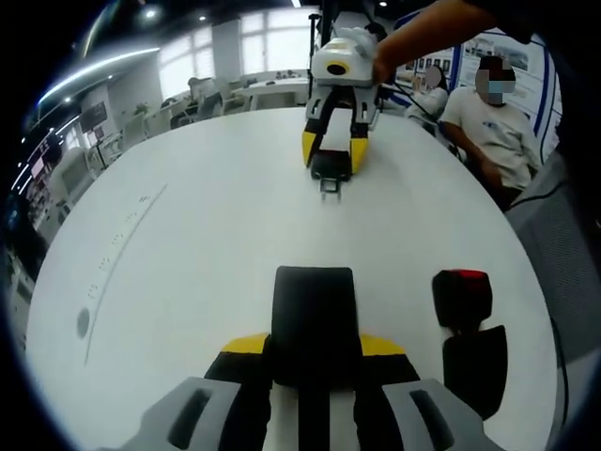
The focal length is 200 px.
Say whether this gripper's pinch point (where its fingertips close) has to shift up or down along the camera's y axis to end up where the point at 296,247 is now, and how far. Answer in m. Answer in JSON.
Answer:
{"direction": "up", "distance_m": 0.054}

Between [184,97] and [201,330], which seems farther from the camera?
[184,97]

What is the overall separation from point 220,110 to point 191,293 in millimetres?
2766

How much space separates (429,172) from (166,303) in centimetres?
42.2

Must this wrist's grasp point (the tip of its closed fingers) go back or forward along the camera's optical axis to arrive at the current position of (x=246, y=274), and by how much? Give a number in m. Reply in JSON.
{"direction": "forward", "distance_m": 0.054}

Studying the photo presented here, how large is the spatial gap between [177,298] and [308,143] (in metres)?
0.244

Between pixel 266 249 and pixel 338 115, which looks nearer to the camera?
pixel 266 249

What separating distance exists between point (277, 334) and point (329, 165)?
20.5 centimetres

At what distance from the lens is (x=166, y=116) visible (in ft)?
7.832

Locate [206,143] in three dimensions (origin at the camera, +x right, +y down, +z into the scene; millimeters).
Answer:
(-249, -239, 388)

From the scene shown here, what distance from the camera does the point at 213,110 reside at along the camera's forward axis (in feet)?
6.573

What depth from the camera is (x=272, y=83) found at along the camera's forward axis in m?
1.482

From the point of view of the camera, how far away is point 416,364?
117 millimetres

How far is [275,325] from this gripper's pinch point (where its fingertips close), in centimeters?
2.7

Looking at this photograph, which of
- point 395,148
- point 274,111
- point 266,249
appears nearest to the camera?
point 266,249

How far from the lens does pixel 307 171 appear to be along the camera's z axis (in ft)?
0.913

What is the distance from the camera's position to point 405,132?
0.440m

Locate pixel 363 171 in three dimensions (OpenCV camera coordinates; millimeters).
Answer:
(82, -108, 281)

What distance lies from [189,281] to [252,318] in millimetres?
76

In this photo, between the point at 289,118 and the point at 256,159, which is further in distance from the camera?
the point at 289,118

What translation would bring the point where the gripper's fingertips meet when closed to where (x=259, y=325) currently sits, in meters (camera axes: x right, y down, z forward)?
(-0.042, 0.005, 0.025)

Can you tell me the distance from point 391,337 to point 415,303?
0.040 m

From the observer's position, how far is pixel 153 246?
190 mm

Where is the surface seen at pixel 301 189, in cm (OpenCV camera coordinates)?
(-1.0, -6.8, 24.8)

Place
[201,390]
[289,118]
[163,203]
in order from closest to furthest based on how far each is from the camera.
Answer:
[201,390]
[163,203]
[289,118]

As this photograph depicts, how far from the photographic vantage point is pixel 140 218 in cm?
22.4

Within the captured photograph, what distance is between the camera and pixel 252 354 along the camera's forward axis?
0.082 m
